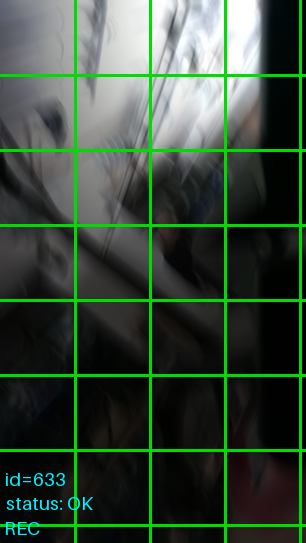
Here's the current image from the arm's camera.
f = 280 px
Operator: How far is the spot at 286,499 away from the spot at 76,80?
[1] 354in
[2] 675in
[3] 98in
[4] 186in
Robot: [3]
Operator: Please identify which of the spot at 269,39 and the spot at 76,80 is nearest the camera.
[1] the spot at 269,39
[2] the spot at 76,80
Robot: [1]
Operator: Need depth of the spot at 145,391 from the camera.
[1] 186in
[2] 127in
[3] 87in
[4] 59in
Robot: [3]
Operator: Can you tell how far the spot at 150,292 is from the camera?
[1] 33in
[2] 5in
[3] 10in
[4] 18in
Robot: [1]
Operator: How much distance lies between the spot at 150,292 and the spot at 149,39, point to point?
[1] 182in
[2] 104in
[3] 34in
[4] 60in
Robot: [2]
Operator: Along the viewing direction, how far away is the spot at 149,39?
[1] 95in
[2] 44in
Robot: [1]
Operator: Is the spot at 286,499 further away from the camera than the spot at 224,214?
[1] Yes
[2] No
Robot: [1]
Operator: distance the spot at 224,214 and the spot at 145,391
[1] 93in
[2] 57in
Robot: [1]
